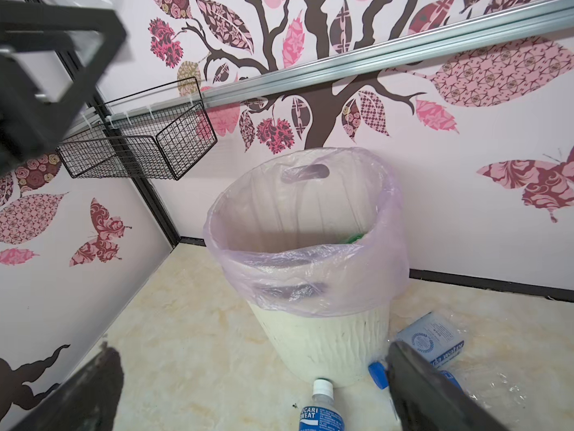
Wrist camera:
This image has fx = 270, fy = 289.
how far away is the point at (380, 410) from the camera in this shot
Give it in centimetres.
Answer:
About 45 centimetres.
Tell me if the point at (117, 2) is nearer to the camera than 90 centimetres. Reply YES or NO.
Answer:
YES.
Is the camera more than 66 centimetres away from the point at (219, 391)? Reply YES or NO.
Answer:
NO.
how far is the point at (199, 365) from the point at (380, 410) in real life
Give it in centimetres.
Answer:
About 34 centimetres.
